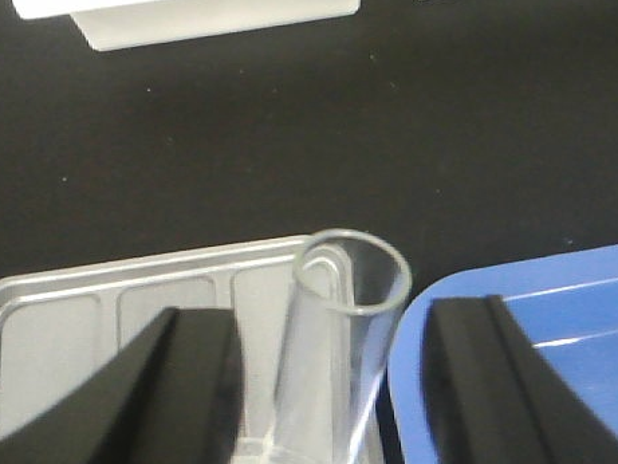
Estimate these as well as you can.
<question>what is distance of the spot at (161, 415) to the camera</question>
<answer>8.9 cm</answer>
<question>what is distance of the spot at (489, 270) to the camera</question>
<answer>23.9 cm</answer>
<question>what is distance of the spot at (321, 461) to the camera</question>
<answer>16.5 cm</answer>
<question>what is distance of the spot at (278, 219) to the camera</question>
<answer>28.6 cm</answer>
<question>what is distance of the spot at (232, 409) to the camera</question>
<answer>10.2 cm</answer>
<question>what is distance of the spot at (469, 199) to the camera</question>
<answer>28.5 cm</answer>
